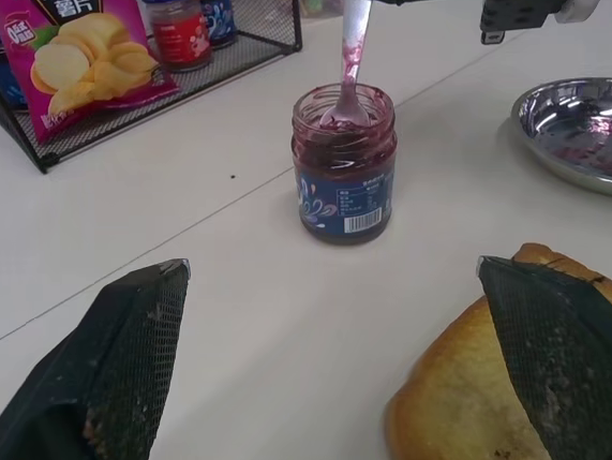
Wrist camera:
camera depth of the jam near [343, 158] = 21.5 centimeters
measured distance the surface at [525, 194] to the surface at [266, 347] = 19.6 centimeters
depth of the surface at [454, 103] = 37.4 centimeters
